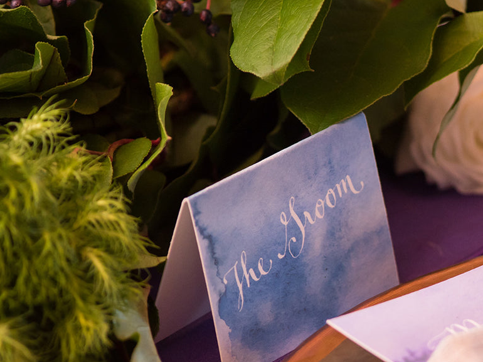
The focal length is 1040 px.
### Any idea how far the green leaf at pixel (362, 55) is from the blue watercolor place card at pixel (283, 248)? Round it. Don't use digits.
six centimetres

